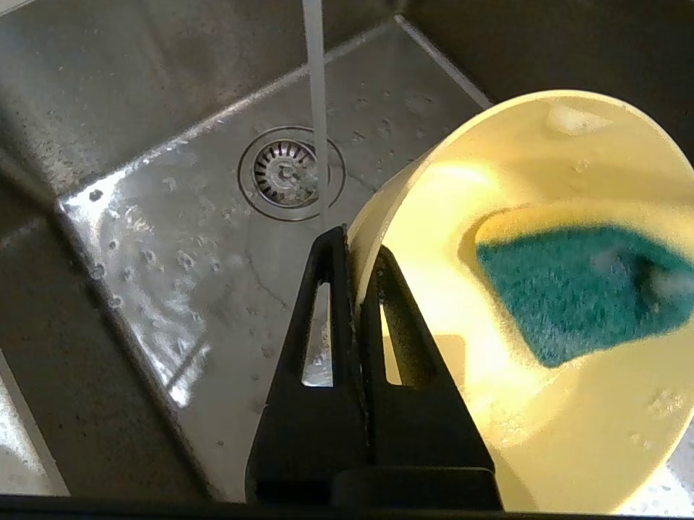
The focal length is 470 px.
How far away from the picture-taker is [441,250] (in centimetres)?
16.4

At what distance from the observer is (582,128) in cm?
13.7

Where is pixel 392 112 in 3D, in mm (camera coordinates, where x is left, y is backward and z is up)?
(-43, -475, 147)

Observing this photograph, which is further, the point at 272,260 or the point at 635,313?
the point at 272,260

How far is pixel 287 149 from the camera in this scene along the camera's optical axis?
1.477 feet

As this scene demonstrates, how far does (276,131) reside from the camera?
454 mm

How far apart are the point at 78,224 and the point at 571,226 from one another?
0.395 meters

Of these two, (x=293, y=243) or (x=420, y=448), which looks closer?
(x=420, y=448)

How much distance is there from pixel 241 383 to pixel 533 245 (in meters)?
0.298

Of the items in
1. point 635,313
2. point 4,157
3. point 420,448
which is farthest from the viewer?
point 4,157

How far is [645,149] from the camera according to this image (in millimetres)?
137

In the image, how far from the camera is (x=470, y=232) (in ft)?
0.545

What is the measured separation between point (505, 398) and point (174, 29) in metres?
0.345

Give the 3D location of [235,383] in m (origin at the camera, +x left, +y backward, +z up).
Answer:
(0.095, -0.389, -0.105)

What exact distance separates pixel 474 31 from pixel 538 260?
371 millimetres

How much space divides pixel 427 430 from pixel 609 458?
0.321 ft

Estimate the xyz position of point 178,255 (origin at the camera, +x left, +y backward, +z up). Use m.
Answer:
(0.153, -0.411, 0.004)

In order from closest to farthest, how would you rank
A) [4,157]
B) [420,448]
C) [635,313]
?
[420,448], [635,313], [4,157]

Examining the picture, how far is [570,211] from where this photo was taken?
156mm

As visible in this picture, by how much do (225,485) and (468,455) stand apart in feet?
1.146

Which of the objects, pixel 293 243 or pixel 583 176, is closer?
pixel 583 176

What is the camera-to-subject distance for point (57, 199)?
39.4 cm

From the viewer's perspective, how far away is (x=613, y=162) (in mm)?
144
